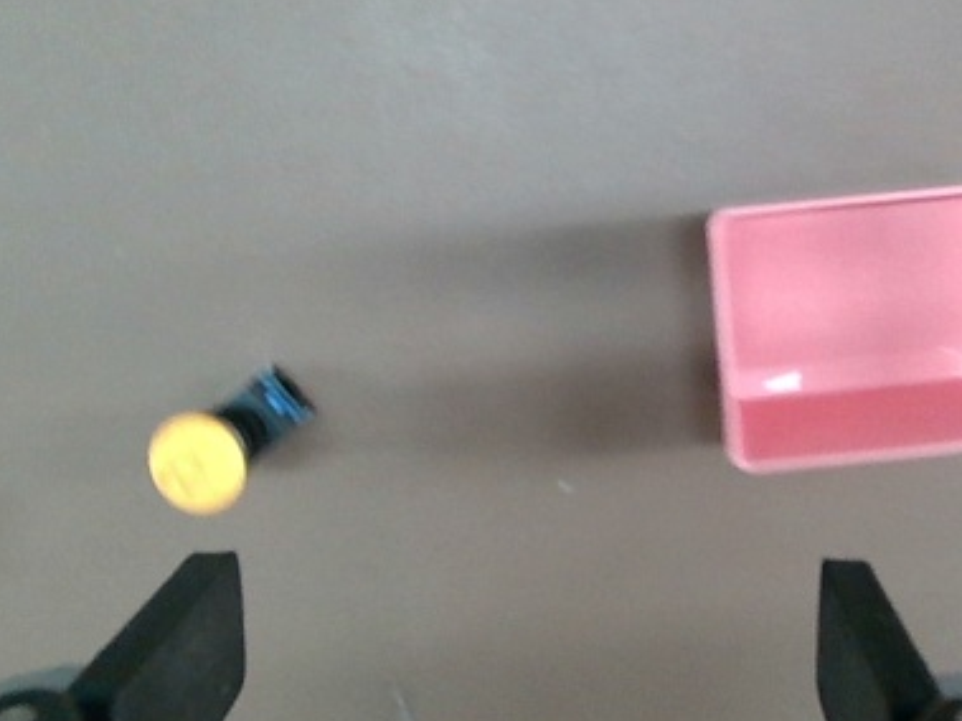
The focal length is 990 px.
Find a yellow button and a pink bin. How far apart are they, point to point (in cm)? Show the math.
Yellow button: at (196, 450), depth ≈ 38.7 cm
Pink bin: at (894, 326), depth ≈ 46.6 cm
Offset in the image plane ≈ 30.2 cm
Depth offset = 46.6 - 38.7 = 7.9 cm
Straight-line distance = sqrt(offset in the image plane^2 + depth offset^2) = sqrt(30.2^2 + 7.9^2) = 31.2 cm
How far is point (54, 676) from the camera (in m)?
0.478
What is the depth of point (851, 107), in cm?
45.5
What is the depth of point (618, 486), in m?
0.473
